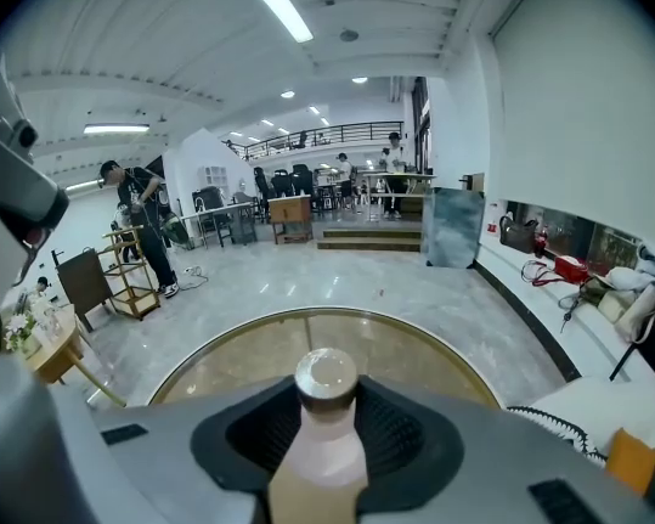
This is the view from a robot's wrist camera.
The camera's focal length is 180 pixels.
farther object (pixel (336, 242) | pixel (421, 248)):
Pixel (336, 242)
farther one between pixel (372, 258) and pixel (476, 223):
Pixel (372, 258)
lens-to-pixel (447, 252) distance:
1.68 m
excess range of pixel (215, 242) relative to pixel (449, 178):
1.62 m
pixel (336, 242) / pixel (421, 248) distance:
1.13 m
